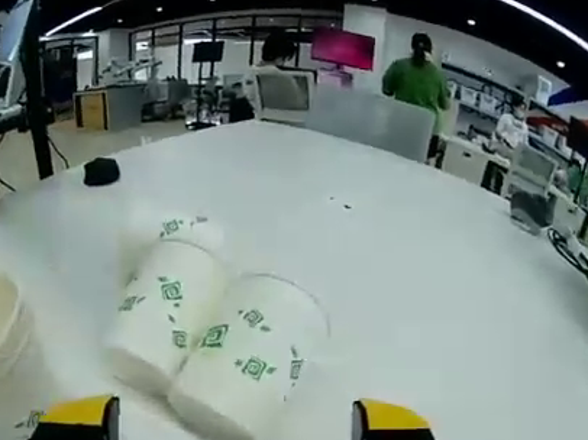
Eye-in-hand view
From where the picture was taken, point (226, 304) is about 16.1 centimeters away.
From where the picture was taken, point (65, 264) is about 24.1 centimeters away.
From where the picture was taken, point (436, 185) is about 72.3 centimeters away.
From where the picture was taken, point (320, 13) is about 451.0 centimeters away.
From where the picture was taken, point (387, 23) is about 418.0 centimeters away.
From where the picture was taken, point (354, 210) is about 46.5 centimeters away.
